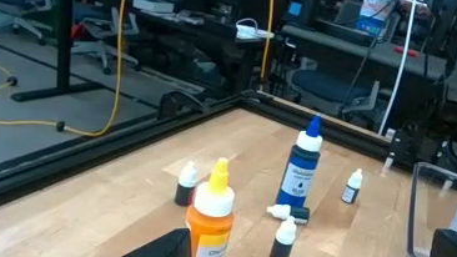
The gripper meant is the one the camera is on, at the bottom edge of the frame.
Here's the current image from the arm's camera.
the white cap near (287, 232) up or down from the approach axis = Down
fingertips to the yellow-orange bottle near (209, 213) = 19.0 centimetres
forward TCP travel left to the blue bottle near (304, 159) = 33.3 centimetres
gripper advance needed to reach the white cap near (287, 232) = 25.8 centimetres
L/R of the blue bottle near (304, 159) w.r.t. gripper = Right
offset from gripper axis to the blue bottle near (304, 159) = 3.2 centimetres right / 7.9 centimetres down
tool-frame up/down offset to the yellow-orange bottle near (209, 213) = 6.9 centimetres down
